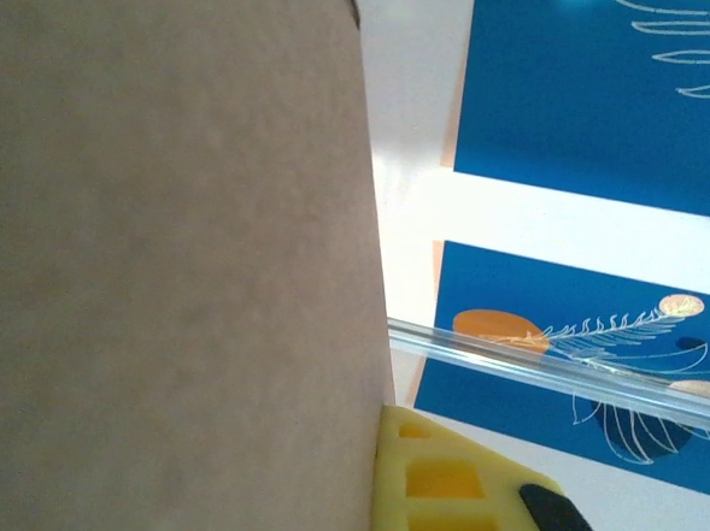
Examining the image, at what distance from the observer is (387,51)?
0.445 metres

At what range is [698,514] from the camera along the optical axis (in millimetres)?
681

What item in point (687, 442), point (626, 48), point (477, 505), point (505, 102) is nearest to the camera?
point (477, 505)

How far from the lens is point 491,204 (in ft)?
1.841

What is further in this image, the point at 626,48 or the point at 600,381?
the point at 600,381

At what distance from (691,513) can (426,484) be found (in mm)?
843

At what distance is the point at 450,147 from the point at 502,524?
491 millimetres

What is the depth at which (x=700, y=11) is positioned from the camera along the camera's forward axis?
33.9 centimetres

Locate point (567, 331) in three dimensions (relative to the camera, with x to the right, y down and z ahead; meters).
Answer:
(0.326, 0.102, 0.723)

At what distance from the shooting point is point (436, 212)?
23.72 inches

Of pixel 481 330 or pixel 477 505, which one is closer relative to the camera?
pixel 477 505

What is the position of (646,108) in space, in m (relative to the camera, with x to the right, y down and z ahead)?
(0.257, -0.138, 0.409)

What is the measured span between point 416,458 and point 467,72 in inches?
17.01

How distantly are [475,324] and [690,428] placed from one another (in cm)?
37.5

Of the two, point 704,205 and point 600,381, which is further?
point 600,381

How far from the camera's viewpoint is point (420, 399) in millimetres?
813

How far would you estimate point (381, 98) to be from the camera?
0.489m

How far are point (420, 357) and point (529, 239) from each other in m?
0.349

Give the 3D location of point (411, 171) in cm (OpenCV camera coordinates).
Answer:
(6.7, -11.1, 55.9)

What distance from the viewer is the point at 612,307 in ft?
2.102

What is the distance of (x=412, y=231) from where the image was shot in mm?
649

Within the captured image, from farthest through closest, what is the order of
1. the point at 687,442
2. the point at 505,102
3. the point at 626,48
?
the point at 687,442 → the point at 505,102 → the point at 626,48

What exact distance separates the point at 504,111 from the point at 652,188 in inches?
6.79
